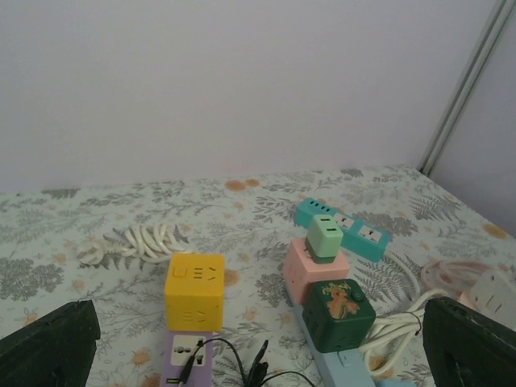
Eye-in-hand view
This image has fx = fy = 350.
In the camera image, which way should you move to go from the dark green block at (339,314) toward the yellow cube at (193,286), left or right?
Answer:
Left
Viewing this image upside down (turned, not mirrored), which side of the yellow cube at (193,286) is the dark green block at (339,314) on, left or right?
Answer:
Left
